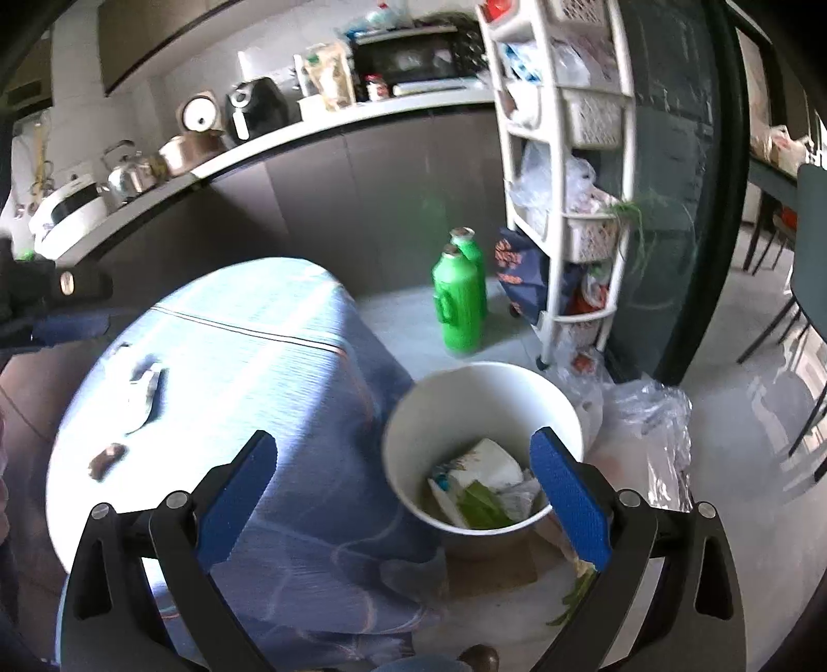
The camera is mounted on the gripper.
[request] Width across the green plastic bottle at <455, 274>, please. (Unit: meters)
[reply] 0.132 meters
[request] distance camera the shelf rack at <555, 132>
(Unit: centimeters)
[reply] 46.5 centimeters
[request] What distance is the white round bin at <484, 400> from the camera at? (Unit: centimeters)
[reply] 38.9 centimeters
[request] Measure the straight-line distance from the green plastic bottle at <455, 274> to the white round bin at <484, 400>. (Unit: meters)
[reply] 0.537 meters
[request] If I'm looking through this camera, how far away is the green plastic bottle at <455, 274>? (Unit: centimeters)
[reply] 85.2 centimeters
